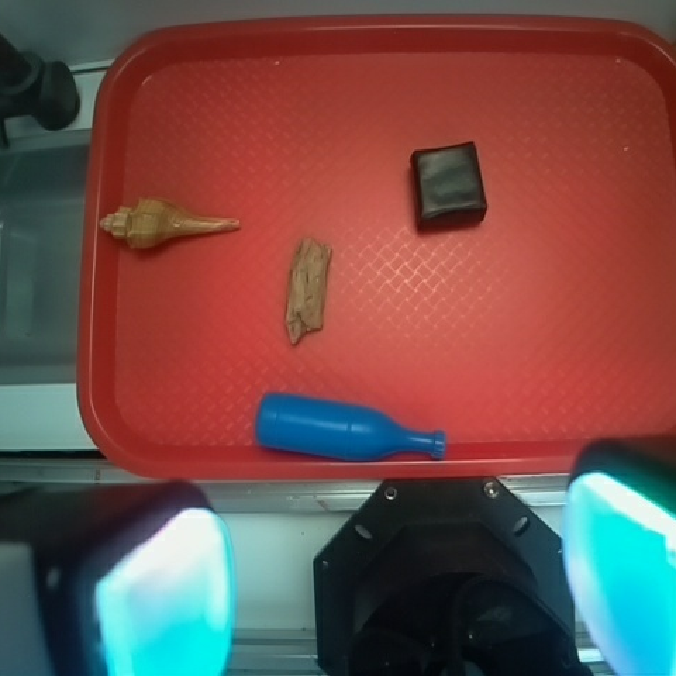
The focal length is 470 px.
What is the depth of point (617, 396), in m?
0.291
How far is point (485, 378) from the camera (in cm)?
29.1
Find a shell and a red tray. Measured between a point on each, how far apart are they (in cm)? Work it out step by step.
Shell: pixel (157, 221), depth ≈ 27.6 cm
Red tray: pixel (547, 327), depth ≈ 29.5 cm
Offset across the image ≈ 24.9 cm
Depth offset = 29.5 − 27.6 = 1.9 cm
Straight-line distance = √(offset across the image² + depth offset²) = √(24.9² + 1.9²) = 25.0 cm
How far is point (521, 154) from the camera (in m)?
0.305
